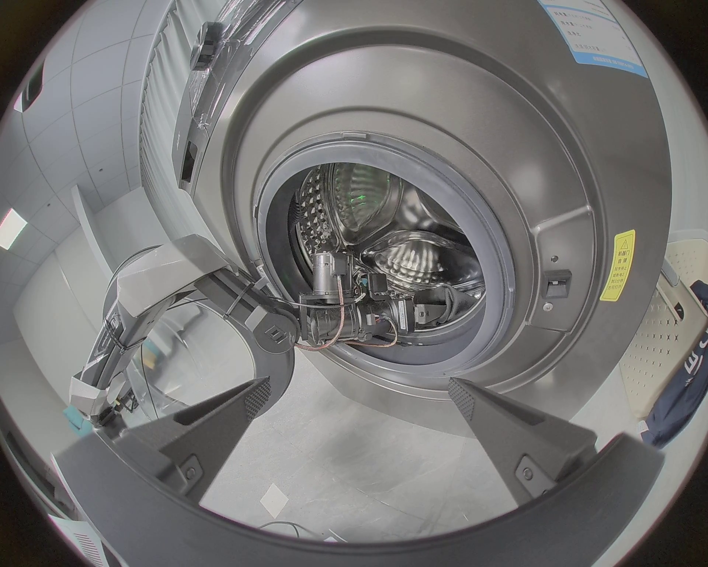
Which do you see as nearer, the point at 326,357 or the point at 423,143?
the point at 423,143

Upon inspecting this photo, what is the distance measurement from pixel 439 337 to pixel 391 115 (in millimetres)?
280

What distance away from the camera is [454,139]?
8.8 centimetres

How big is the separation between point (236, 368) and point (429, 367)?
0.36 meters

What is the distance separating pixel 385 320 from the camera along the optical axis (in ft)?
0.90

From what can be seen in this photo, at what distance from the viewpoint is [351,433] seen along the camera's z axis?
1.601ft

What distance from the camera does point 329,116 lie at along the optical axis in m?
0.11

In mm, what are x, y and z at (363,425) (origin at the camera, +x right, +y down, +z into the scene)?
(31, 430, 498)

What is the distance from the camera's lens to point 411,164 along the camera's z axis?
0.10 m

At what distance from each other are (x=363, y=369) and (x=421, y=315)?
17.5 cm

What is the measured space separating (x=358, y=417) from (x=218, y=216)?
2.102 feet

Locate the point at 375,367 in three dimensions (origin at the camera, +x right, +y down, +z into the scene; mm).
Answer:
(40, 152, 330)

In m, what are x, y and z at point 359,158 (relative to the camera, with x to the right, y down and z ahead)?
(0.004, -0.086, 0.118)

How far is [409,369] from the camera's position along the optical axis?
261mm

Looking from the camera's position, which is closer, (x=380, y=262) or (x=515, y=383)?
(x=515, y=383)

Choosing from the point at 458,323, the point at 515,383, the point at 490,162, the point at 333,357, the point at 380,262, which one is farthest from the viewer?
the point at 380,262

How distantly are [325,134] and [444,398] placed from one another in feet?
1.21

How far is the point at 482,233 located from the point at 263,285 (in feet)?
1.08

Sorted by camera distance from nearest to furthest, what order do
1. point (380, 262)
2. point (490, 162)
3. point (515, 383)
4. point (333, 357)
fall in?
point (490, 162), point (515, 383), point (333, 357), point (380, 262)

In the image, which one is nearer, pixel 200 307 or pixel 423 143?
pixel 423 143

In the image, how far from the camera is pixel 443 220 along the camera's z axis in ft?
1.26

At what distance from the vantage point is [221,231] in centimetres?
30.1

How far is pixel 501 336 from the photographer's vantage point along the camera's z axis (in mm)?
143
